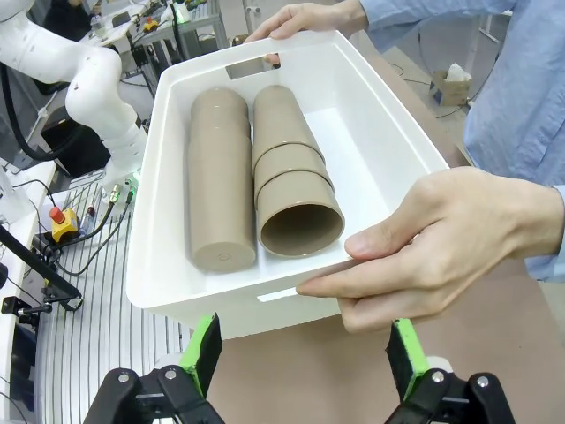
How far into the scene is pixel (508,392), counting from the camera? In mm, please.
338 mm
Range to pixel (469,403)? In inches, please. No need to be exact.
3 in
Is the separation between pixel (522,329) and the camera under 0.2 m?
no
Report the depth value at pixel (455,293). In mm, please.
158 mm
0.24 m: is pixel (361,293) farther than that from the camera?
no
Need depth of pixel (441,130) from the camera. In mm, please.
655 mm
